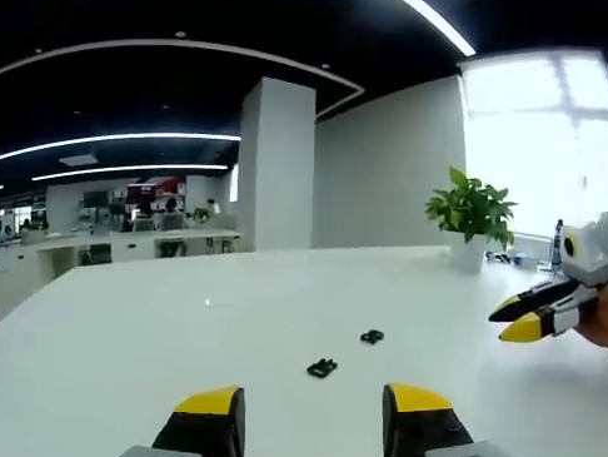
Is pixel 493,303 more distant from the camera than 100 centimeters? No
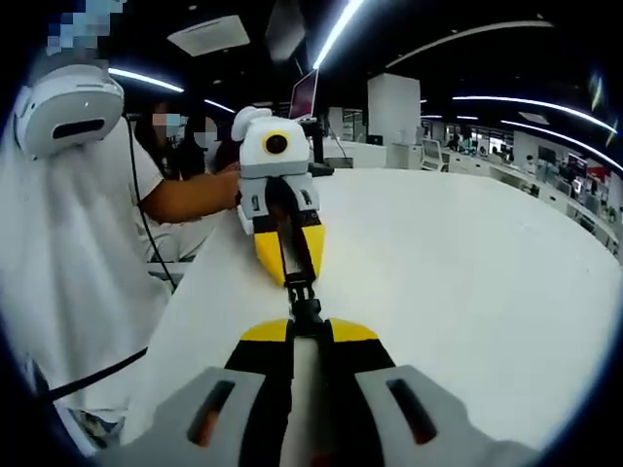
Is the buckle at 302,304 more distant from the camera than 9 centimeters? Yes
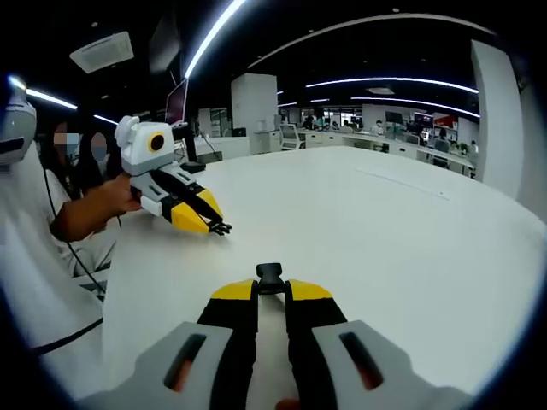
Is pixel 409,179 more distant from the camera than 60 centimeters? No
